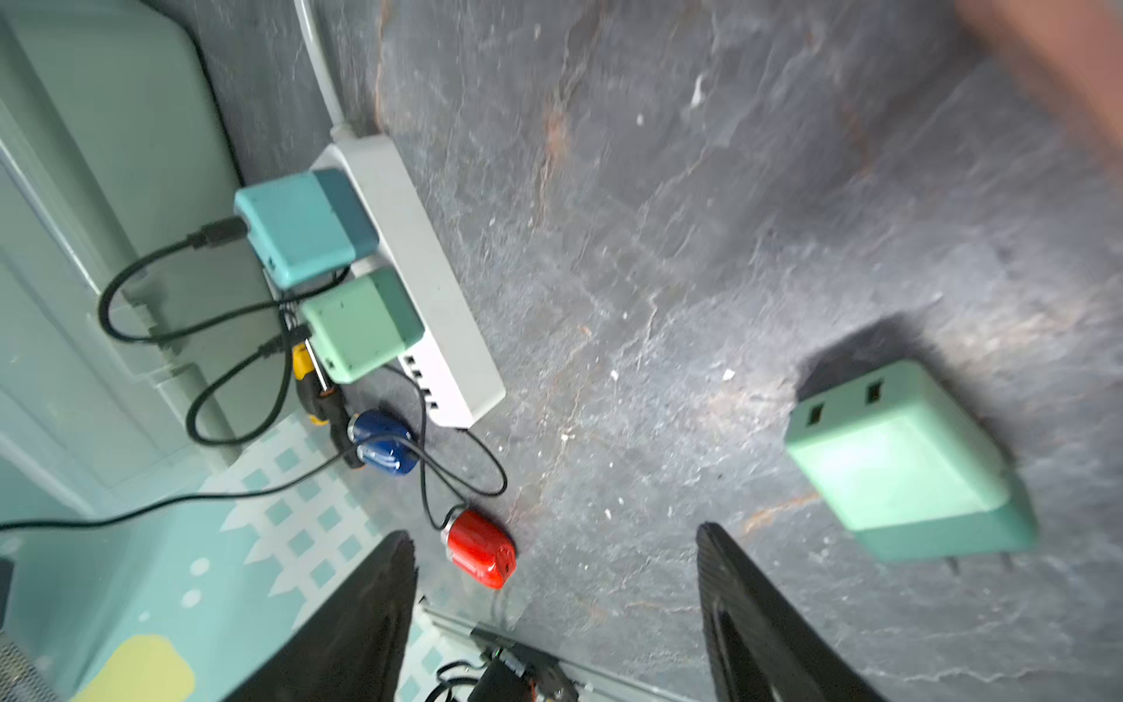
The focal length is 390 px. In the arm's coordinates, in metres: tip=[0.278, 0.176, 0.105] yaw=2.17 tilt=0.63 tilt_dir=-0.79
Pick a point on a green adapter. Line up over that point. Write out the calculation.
Green adapter: at (914, 478)
Where the gripper would land: (694, 358)
Offset right in the picture: about 0.071 m
Offset up in the picture: about 0.003 m
Picture right, in the arm's axes = (cos(yaw), sin(yaw)) = (cos(2.17), sin(2.17)) = (-0.564, 0.826)
Picture up, in the arm's axes = (-sin(yaw), cos(yaw)) = (-0.826, -0.564)
Move = offset right * picture right + offset up * picture up = 0.071 * (-0.564, 0.826) + 0.003 * (-0.826, -0.564) = (-0.043, 0.057) m
New position = tip + move = (0.278, 0.176) + (-0.043, 0.057) = (0.235, 0.233) m
Length of the move = sqrt((-0.043)^2 + 0.057^2) = 0.071 m
Already lined up (within 0.02 m)? 0.071 >= 0.02, so no
